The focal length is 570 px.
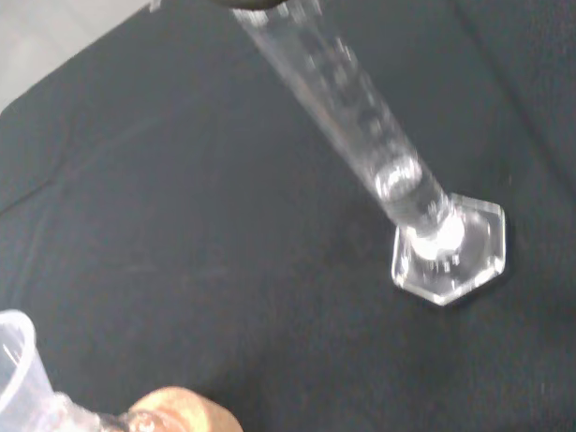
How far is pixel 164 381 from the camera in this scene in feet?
1.137

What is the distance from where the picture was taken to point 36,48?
5.143 feet

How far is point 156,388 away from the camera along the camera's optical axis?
0.347 m

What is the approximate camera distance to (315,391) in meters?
0.282

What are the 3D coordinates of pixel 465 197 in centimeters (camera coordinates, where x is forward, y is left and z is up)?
(30.0, -9.3, 1.0)

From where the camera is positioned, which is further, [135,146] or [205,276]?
[135,146]

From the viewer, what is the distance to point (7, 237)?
61.0cm

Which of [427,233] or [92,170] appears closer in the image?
[427,233]

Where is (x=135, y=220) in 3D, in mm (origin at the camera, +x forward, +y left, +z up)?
(481, 128, -4)

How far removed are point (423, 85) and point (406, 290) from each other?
0.154 metres

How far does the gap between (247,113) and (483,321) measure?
289 millimetres

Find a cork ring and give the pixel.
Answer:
(181, 419)

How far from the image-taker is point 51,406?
232 mm

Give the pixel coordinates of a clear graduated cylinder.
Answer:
(361, 153)

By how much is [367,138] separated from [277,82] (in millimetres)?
274

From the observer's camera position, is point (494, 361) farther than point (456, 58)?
No

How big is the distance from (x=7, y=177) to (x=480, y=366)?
2.140 feet

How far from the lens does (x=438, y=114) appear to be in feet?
1.150

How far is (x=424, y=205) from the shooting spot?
0.253 meters
